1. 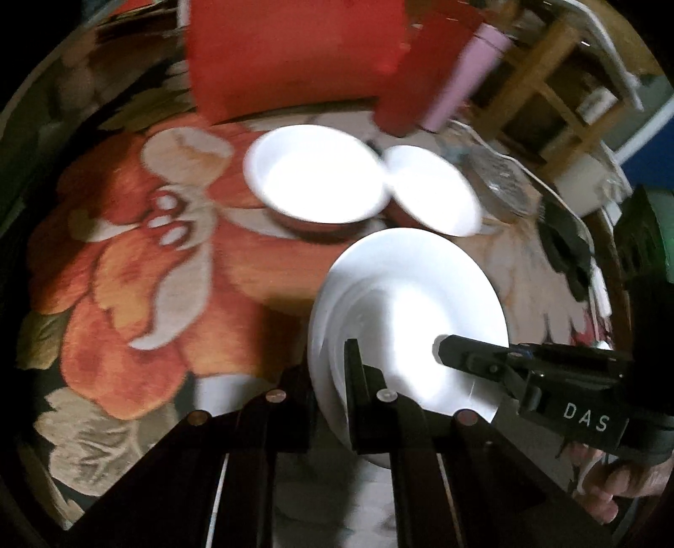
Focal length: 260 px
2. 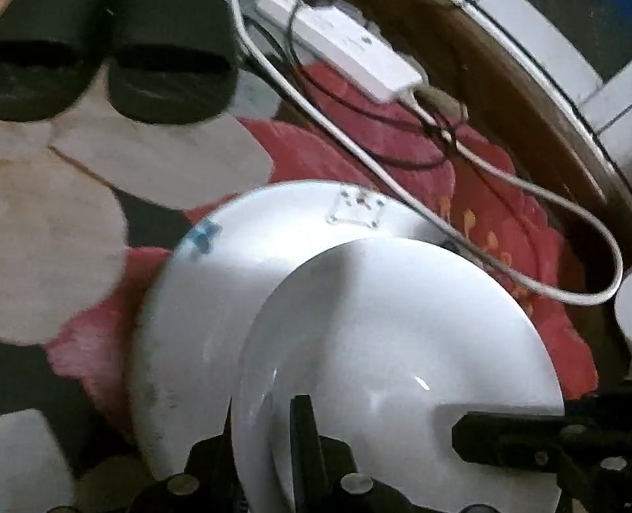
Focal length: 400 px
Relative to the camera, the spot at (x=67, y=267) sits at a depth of 17.8 cm.
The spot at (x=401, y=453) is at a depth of 13.2 cm.
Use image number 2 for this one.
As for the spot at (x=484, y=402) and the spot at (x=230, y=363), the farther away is the spot at (x=230, y=363).
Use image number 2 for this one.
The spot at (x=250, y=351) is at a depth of 9.1 cm.
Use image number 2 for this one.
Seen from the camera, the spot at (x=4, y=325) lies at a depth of 14.9 cm.
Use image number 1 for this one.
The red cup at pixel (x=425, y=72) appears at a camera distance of 21.9 cm.
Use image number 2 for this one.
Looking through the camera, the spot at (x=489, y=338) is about 13.2 cm away.
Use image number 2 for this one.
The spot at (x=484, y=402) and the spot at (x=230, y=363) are 10.4 cm apart.
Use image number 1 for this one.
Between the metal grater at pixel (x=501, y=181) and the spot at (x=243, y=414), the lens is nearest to the spot at (x=243, y=414).
